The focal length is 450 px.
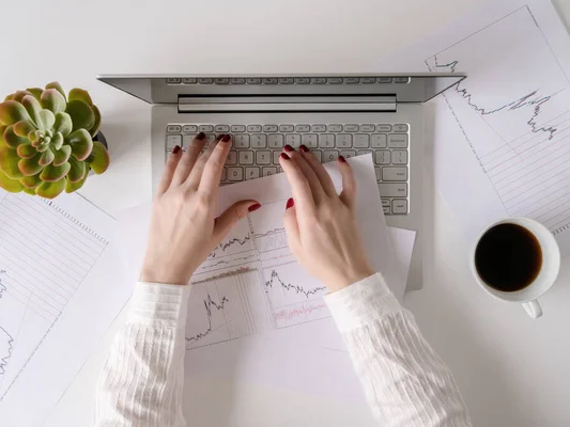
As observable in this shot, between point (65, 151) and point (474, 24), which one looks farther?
point (474, 24)

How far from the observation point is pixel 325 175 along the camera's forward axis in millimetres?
689

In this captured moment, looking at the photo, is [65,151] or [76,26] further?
[76,26]

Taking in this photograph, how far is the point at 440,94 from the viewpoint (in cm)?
72

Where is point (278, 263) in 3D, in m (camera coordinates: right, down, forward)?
(-0.01, 0.08, 0.71)

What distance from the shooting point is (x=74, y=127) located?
63cm

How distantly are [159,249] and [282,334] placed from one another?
23 centimetres

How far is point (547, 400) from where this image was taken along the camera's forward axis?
71cm

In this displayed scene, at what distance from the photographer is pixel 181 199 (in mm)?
682

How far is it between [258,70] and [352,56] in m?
0.15

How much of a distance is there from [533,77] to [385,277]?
387mm

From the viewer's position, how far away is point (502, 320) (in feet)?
2.34

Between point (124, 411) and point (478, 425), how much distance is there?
1.73ft

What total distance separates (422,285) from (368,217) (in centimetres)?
14

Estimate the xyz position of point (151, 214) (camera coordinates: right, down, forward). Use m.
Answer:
(-0.21, 0.00, 0.71)

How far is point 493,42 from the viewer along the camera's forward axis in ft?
2.34

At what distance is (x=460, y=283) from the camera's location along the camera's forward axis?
2.35ft

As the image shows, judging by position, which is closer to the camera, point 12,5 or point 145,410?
point 145,410

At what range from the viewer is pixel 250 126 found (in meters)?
0.70

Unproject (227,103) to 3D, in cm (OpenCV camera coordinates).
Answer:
(-9, -17, 70)

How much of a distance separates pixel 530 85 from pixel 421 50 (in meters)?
0.18
